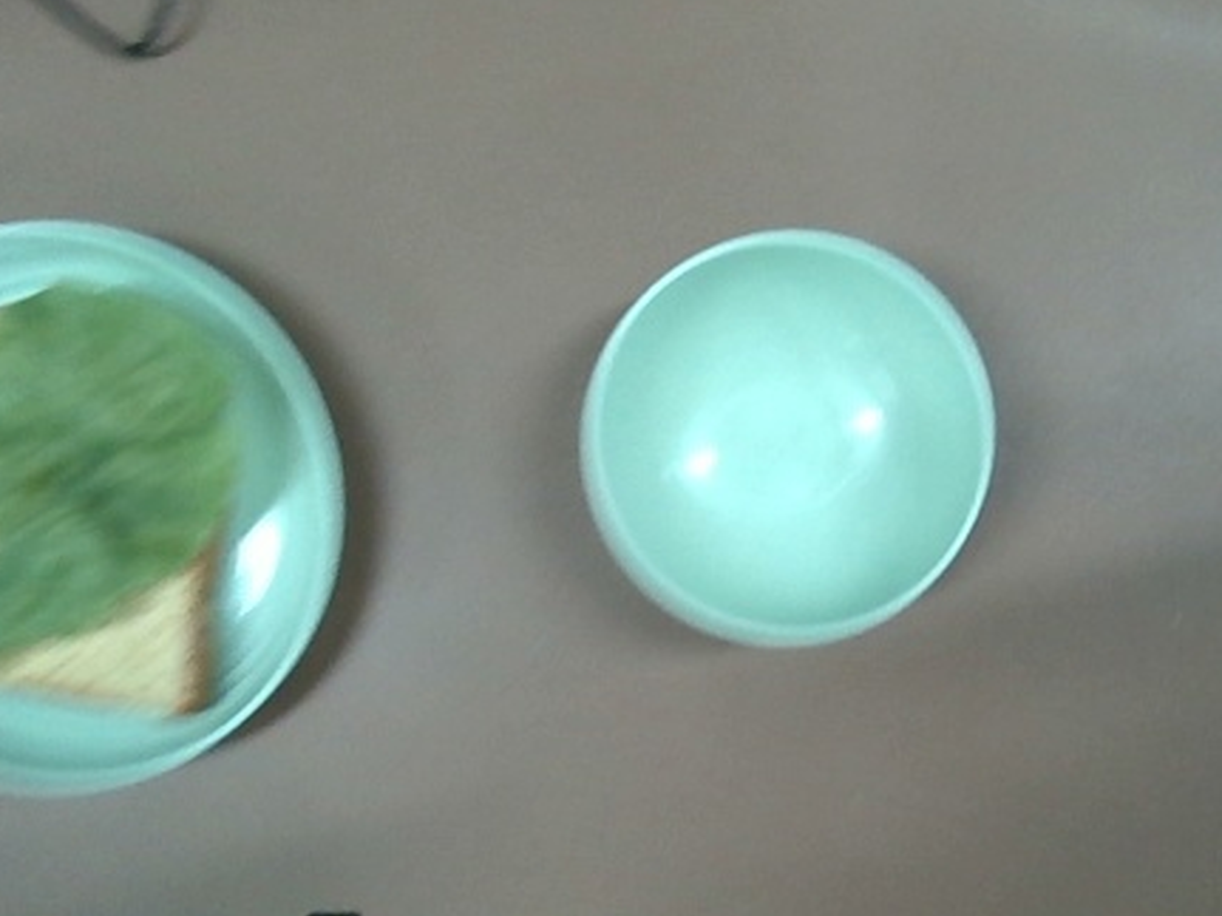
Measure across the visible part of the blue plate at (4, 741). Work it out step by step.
Real span ≈ 20.2 cm
Edges: (93, 225), (93, 789)
Span in the image = 789 - 225 = 564 px
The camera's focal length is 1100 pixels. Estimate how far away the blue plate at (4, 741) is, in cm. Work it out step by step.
Distance = focal length · real span / span in the image = 1100 · 20.2 / 564 = 39.4 cm
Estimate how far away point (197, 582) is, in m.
0.395
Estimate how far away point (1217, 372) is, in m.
0.423
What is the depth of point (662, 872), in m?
0.425
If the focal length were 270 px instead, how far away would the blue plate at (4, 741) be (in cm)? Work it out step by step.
Distance = focal length · real span / span in the image = 270 · 20.2 / 564 = 9.7 cm
